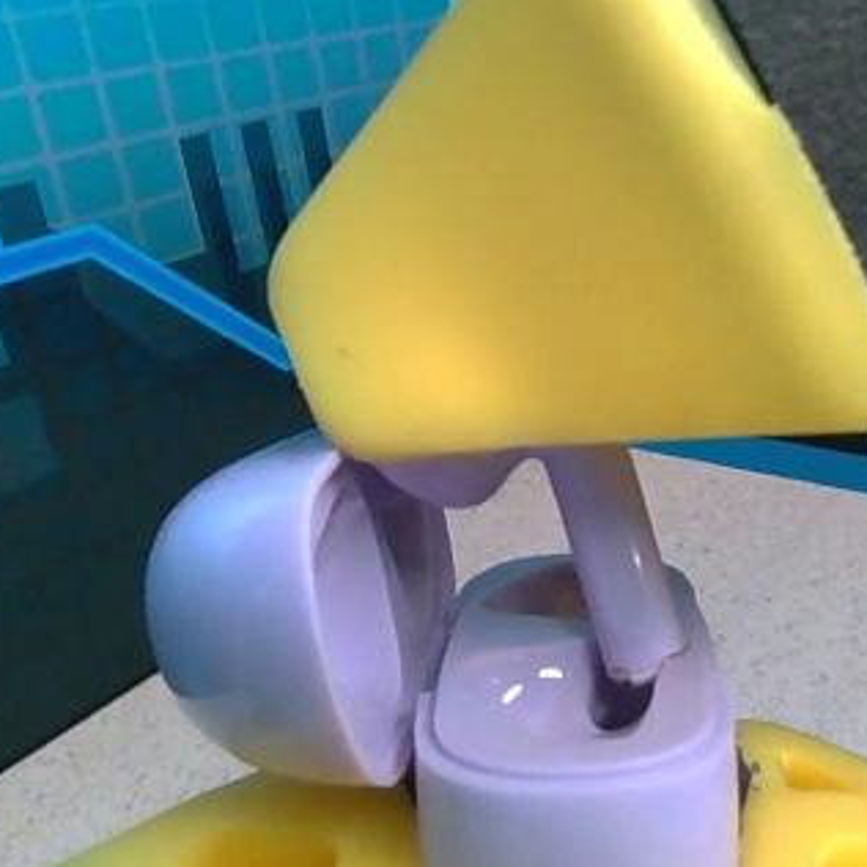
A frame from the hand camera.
Hey, how wide's the lid @ x=303, y=577? (in inches)

0.9 in

Depth estimate for the lid @ x=303, y=577, please. (in inches)

2.7 in

